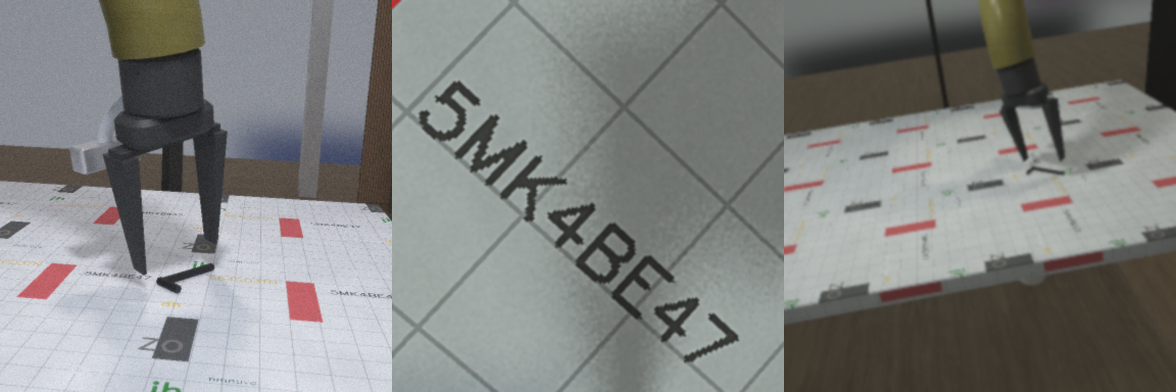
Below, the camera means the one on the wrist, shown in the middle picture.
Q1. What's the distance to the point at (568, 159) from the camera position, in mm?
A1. 102 millimeters

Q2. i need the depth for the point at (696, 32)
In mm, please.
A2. 101 millimeters

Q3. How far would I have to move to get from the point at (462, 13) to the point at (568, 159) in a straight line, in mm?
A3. 28 millimeters

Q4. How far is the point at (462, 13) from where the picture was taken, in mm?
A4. 100 millimeters

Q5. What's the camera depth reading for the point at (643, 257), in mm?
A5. 103 millimeters

